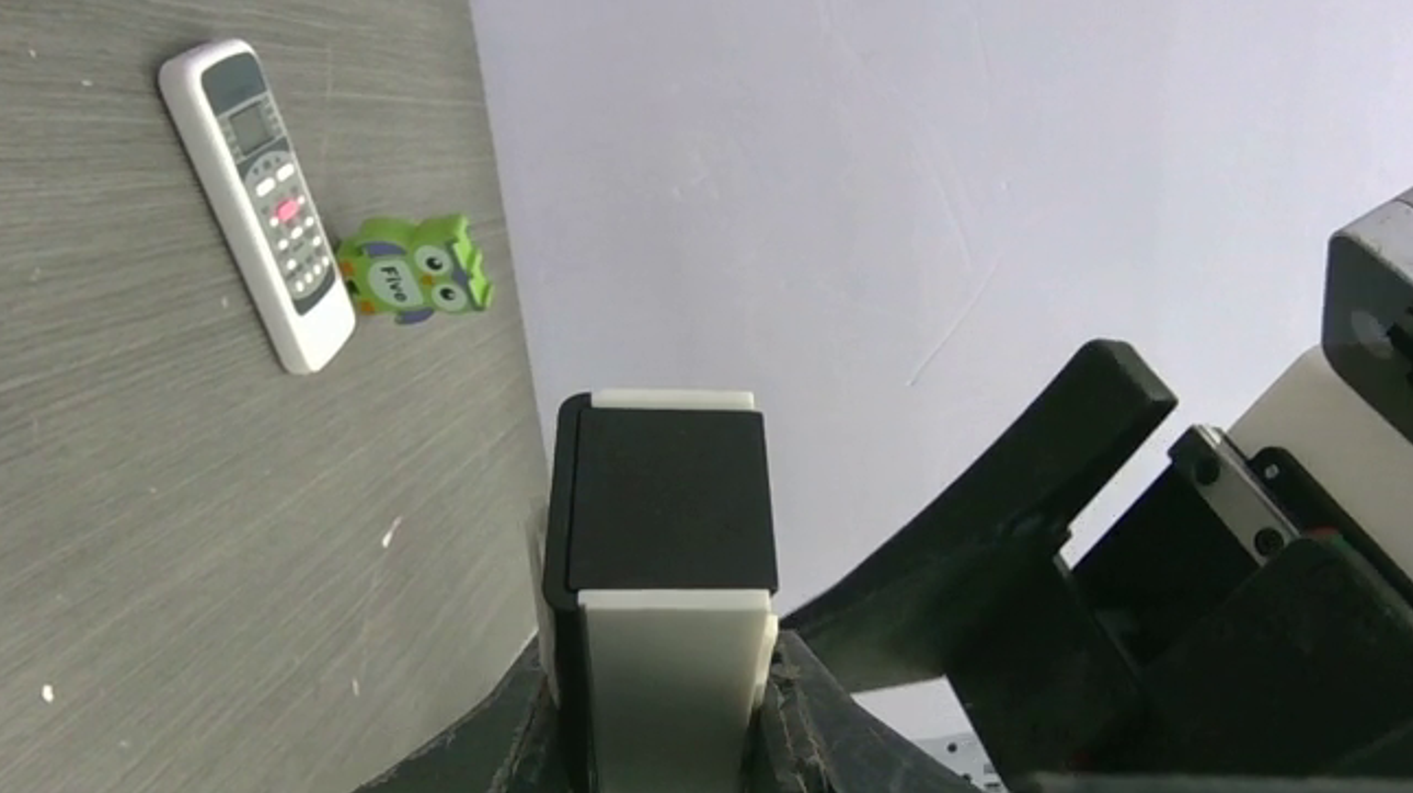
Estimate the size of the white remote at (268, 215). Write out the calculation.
Actual size ≈ 13.4 cm
Opposite edges: (199, 49), (329, 360)
Apparent size = √((329 − 199)² + (360 − 49)²) = 337 px
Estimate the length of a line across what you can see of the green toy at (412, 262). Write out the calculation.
Actual size ≈ 5.2 cm
Opposite edges: (404, 221), (424, 320)
Apparent size = √((424 − 404)² + (320 − 221)²) = 101 px
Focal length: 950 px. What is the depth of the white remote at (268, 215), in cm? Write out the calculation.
Depth = focal length × actual size / apparent size = 950 × 13.4 / 337 = 37.8 cm
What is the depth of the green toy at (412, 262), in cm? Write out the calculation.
Depth = focal length × actual size / apparent size = 950 × 5.2 / 101 = 48.9 cm
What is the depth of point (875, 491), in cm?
81.9
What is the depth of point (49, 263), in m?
0.303
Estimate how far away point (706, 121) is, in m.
0.727
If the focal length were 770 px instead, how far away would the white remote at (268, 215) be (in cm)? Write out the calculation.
Depth = focal length × actual size / apparent size = 770 × 13.4 / 337 = 30.6 cm
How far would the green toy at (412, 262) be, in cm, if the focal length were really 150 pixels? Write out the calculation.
Depth = focal length × actual size / apparent size = 150 × 5.2 / 101 = 7.7 cm
